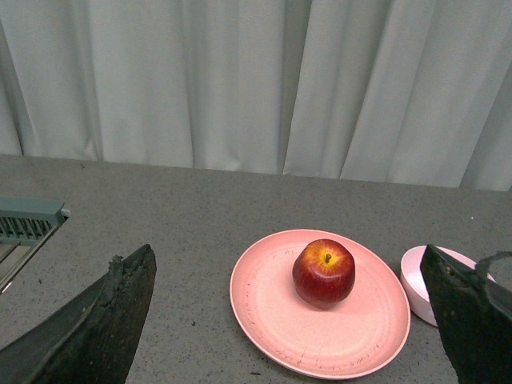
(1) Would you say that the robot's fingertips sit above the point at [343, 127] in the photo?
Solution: No.
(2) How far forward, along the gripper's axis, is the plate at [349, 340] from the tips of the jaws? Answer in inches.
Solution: 6.5 in.
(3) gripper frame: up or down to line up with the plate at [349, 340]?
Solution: Down.
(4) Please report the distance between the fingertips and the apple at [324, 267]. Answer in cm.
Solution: 30.0 cm.
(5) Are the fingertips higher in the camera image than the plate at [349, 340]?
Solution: Yes.
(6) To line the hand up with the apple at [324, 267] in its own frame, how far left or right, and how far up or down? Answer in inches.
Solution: 2.9 in right / 7.9 in down.
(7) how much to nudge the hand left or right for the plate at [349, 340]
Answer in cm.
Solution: 10.3 cm right.
